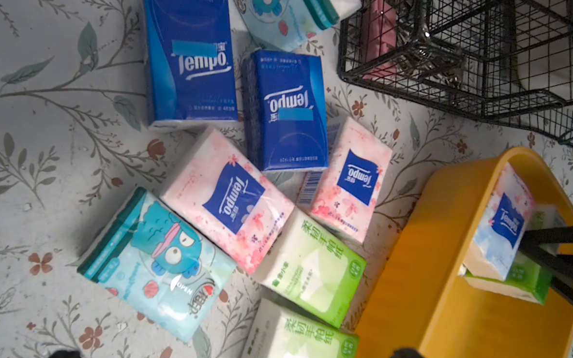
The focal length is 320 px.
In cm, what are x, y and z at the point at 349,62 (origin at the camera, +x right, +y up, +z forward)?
(4.9, 9.0, 28.2)

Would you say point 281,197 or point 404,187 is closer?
point 281,197

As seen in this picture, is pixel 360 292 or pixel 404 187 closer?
pixel 360 292

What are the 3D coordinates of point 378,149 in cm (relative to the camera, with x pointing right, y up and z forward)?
(6.5, 2.0, 25.8)

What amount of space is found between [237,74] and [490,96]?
28.8cm

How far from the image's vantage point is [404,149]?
319 mm

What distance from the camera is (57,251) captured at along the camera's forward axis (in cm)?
16.2

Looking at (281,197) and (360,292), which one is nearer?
(281,197)

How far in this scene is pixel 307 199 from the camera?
0.237m

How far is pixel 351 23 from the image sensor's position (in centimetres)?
28.3

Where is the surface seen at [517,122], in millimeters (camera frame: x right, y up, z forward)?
(250, 59, 415)

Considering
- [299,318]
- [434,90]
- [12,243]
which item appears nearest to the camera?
[12,243]

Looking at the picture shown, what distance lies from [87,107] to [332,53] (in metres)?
0.189

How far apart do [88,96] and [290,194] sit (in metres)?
0.150

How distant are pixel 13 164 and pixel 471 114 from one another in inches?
15.29

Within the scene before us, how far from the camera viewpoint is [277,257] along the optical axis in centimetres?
20.7

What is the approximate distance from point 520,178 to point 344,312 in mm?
178

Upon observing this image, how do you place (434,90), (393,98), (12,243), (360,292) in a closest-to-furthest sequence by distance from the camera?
(12,243) < (360,292) < (393,98) < (434,90)

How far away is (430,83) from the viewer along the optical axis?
1.020 feet

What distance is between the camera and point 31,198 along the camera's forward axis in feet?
0.509

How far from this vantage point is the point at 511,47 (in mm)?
398

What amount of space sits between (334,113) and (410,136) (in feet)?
0.293

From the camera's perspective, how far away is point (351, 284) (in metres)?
0.239
